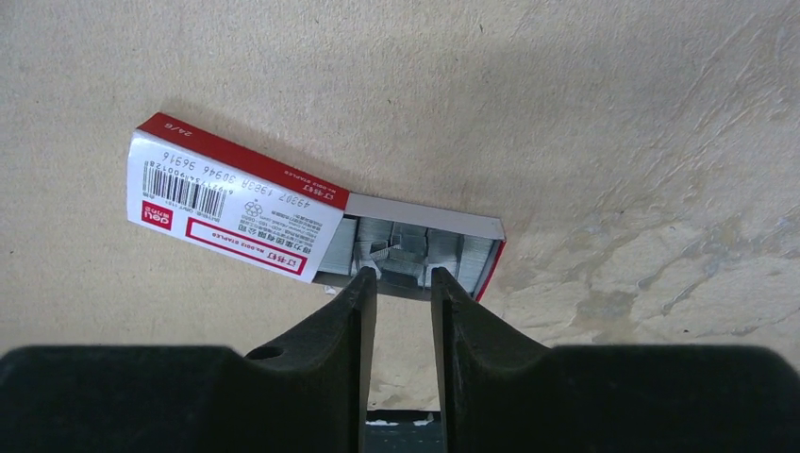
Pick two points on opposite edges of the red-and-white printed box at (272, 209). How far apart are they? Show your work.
Actual size ~ 12.9 cm
Opposite edges: (128, 164), (489, 278)
Size in the image = sqrt((489 - 128)**2 + (278 - 164)**2) = 379 px
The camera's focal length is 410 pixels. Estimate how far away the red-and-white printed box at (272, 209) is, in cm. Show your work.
Distance = focal length * actual size / size in the image = 410 * 12.9 / 379 = 14.0 cm
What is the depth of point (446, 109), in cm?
13.0
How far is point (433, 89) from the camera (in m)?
0.126
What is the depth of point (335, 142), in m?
0.138
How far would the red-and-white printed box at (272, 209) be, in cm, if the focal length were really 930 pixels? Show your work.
Distance = focal length * actual size / size in the image = 930 * 12.9 / 379 = 31.7 cm
